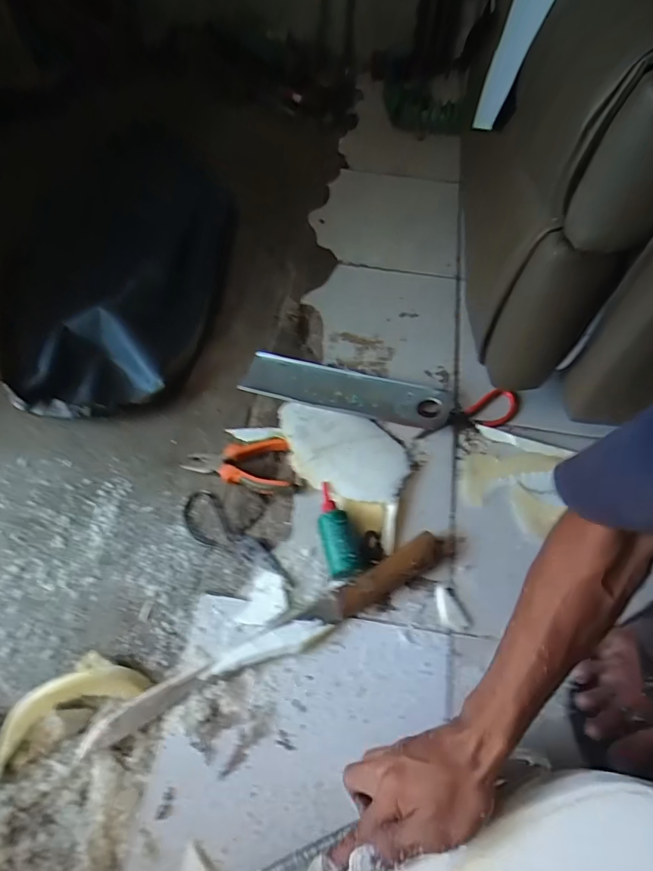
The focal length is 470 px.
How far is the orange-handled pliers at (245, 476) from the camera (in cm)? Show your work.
Opposite edges: (181, 467), (289, 452)
Physical span across the line of sight: about 14.7 cm
Span in pixels = sqrt((289 - 181)^2 + (467 - 452)^2) = 109 px
Depth = focal length * physical span / span in pixels = 470 * 14.7 / 109 = 63.4 cm
